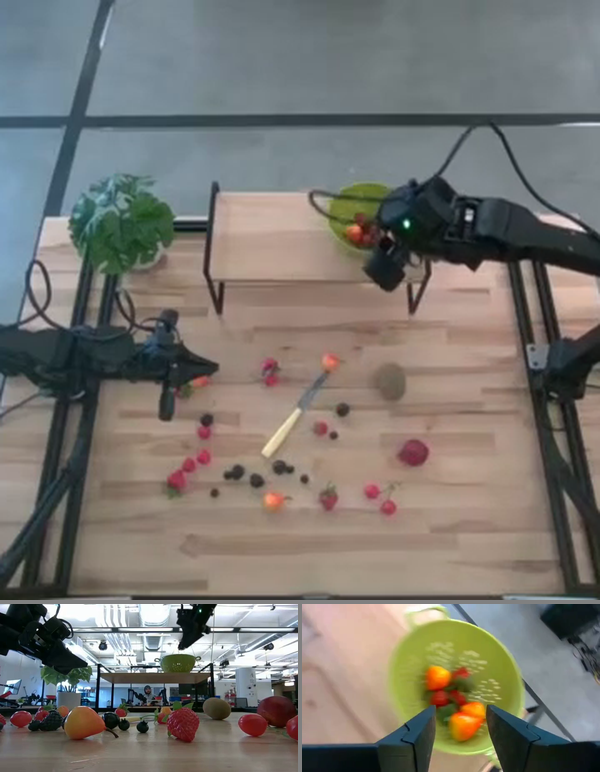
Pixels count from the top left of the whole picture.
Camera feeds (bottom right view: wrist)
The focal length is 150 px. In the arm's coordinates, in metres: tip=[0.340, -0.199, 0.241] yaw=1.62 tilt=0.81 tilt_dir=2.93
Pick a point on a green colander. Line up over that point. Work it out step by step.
Green colander: pixel (455, 683)
Where the gripper would land: (442, 728)
Error right in the picture ~ 0.016 m
Error up in the picture ~ 0.059 m
Picture right, in the arm's axes = (cos(yaw), sin(yaw)) = (cos(1.62), sin(1.62)) = (-0.049, 0.999)
Picture up, in the arm's axes = (-sin(yaw), cos(yaw)) = (-0.999, -0.049)
Move = error right * picture right + error up * picture up = 0.016 * (-0.049, 0.999) + 0.059 * (-0.999, -0.049) = (-0.060, 0.013) m
New position = tip + move = (0.340, -0.199) + (-0.060, 0.013) = (0.280, -0.186) m
Length of the move = sqrt((-0.060)**2 + 0.013**2) = 0.061 m
Lined up already (within 0.02 m)? 0.061 >= 0.02, so no
